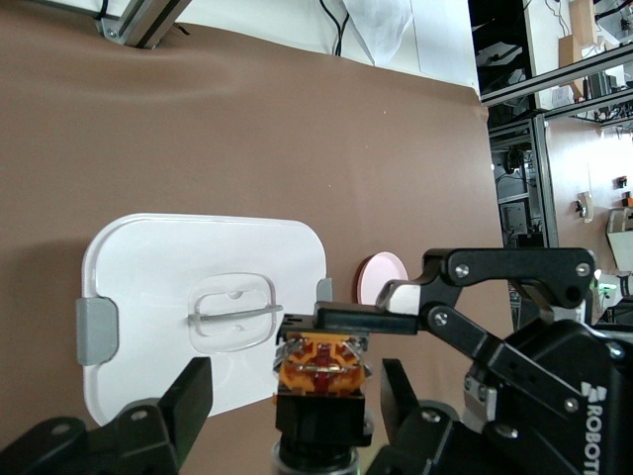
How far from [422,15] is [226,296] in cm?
106.6

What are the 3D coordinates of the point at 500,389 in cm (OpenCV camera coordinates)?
(7.3, 5.9, 15.3)

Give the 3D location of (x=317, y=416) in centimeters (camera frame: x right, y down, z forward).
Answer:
(-0.1, 7.1, 15.6)

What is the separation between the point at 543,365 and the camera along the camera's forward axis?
155mm

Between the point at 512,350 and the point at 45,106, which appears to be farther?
the point at 45,106

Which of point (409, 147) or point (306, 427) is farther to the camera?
point (409, 147)

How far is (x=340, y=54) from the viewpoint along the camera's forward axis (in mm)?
872

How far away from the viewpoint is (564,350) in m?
0.155

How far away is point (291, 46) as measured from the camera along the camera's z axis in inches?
30.48

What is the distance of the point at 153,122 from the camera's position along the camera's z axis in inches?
22.66

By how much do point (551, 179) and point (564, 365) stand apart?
201.3cm

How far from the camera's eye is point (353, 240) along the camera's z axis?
2.824ft

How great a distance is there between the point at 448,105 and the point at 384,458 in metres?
1.264

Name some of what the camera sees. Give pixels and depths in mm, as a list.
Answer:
- switch (322, 370): 159 mm

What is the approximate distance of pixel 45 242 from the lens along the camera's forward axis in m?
0.477

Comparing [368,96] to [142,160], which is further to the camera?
[368,96]

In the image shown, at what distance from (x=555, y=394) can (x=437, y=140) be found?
42.62 inches

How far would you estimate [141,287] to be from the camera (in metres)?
0.404
